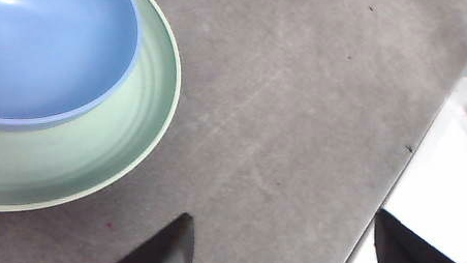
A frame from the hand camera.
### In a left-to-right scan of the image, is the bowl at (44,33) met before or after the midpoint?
before

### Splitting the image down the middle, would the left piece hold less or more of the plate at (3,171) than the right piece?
more

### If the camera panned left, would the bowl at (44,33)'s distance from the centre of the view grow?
no

